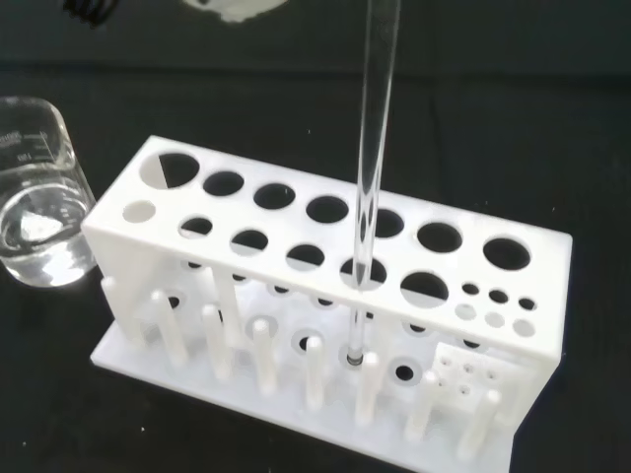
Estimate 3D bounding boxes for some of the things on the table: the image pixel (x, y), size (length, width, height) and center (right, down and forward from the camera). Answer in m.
- white object: [429, 388]; [0.009, 0.008, 0.065]; [0.050, 0.085, 0.288] m
- white object: [315, 351]; [0.008, 0.007, 0.068]; [0.000, 0.071, 0.298] m
- white object: [473, 438]; [0.009, 0.007, 0.069]; [0.074, 0.091, 0.280] m
- white object: [369, 387]; [0.010, 0.006, 0.071]; [0.025, 0.077, 0.291] m
- white object: [220, 353]; [0.010, 0.006, 0.069]; [-0.049, 0.058, 0.308] m
- white object: [175, 345]; [0.009, 0.006, 0.070]; [-0.074, 0.051, 0.313] m
- white object: [131, 328]; [0.009, 0.004, 0.070]; [-0.099, 0.045, 0.318] m

